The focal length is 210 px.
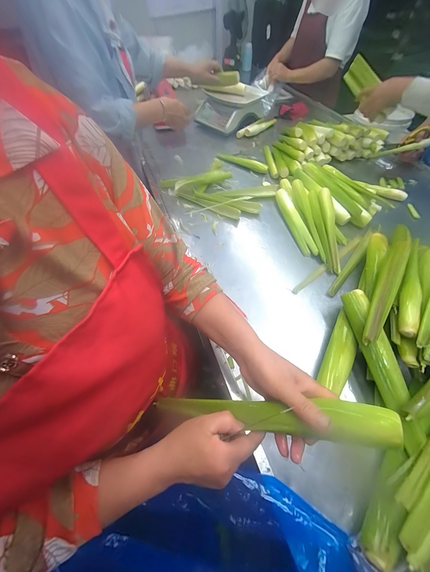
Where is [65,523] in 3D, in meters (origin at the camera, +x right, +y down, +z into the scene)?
(-0.146, 0.233, 0.204)

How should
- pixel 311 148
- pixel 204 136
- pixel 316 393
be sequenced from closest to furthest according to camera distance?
pixel 316 393 < pixel 311 148 < pixel 204 136

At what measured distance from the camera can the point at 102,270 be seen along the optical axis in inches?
7.42

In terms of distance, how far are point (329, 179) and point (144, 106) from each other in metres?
0.669

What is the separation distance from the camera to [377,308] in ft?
1.386

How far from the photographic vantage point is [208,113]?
1051 millimetres

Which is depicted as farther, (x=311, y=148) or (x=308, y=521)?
(x=311, y=148)

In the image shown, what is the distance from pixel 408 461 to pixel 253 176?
0.909 m

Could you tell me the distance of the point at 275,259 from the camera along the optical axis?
0.600 m

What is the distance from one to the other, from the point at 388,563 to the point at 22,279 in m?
0.534

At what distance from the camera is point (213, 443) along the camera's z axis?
0.791ft

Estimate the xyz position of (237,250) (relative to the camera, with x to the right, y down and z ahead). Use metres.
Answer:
(0.067, -0.109, 0.630)

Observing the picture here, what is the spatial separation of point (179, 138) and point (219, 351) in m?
1.108

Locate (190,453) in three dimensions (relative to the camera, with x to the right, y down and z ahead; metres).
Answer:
(-0.028, 0.192, 0.238)

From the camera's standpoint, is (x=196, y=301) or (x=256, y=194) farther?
(x=256, y=194)

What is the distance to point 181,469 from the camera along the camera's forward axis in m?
0.235

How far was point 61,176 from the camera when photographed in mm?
151

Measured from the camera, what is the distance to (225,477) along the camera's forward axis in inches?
9.01

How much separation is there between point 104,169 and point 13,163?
6.3 centimetres

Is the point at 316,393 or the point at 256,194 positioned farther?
the point at 256,194

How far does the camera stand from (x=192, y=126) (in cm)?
108.9

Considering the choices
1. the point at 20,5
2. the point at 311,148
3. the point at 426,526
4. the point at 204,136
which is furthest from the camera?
the point at 204,136

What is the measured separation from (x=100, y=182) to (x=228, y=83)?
3.334 feet
